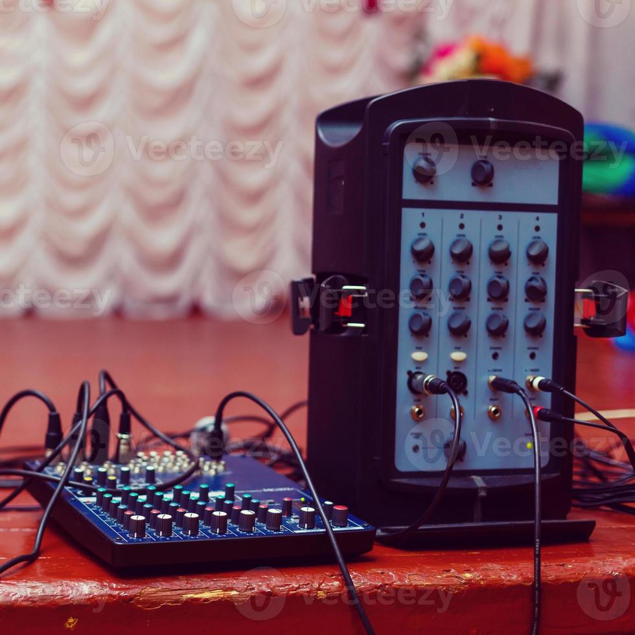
### What distance is the blue mixing console from the camera at?
A. 136 centimeters B. 69 centimeters
A

### 10 centimeters of clearance, enough for the speaker side latch at x=328, y=306?
A. No B. Yes
B

### Which would measure longer end to end, the blue mixing console or the audio mixer at x=440, y=297?
A. the blue mixing console B. the audio mixer
B

### Report the depth value at the cable plug at x=52, y=433.
A. 323 centimeters B. 164 centimeters C. 1252 centimeters D. 636 centimeters
B

### Measure the width of the audio mixer at x=440, y=297 from the image.
A. 31 centimeters B. 44 centimeters
A

